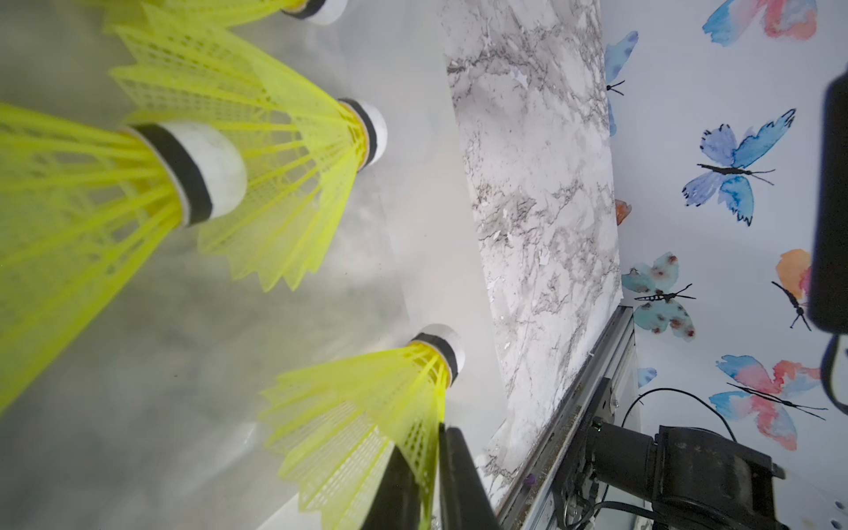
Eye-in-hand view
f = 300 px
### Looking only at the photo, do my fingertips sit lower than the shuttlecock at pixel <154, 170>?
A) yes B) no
A) yes

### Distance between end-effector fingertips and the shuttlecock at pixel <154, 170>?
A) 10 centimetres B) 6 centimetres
A) 10 centimetres

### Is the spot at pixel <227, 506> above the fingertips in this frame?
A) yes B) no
B) no

